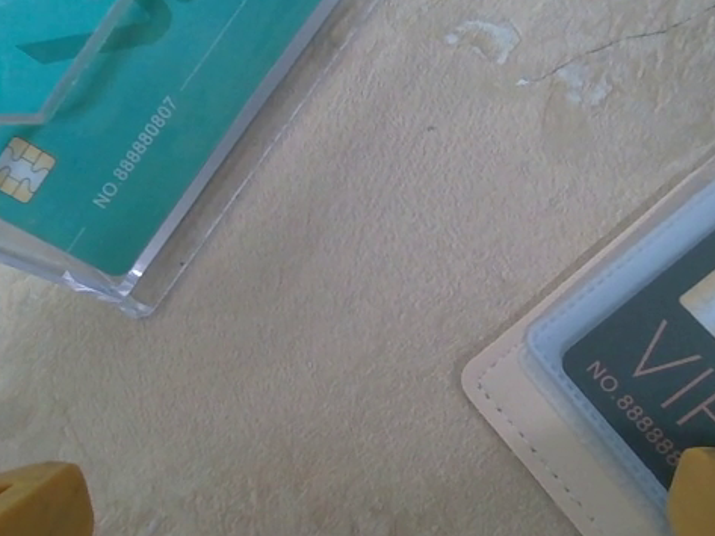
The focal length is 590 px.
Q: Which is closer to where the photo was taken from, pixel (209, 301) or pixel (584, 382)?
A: pixel (584, 382)
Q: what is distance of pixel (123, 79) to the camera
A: 0.117 m
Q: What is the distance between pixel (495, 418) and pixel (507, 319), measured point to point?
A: 0.019 m
